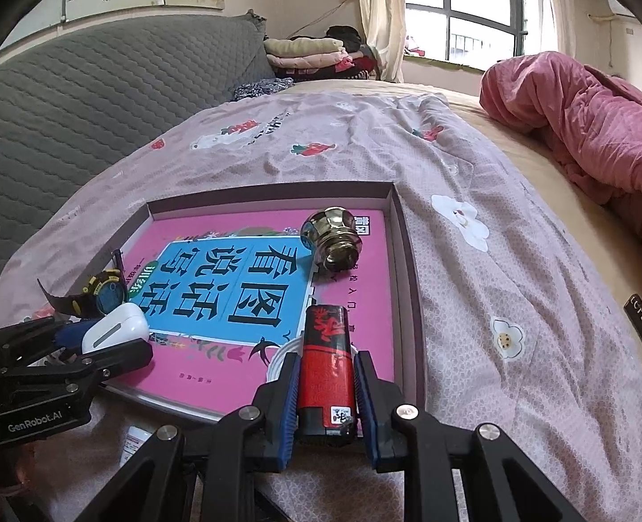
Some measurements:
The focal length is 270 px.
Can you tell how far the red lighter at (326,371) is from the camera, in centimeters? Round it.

Depth: 11 centimeters.

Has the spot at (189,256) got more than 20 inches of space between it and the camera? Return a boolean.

false

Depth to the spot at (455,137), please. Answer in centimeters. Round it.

Around 40 centimeters.

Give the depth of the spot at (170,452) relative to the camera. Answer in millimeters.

Close to 51 millimeters.

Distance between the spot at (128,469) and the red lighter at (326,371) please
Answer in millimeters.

Looks like 84 millimeters.

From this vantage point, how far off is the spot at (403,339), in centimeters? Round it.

The depth is 15 centimeters.

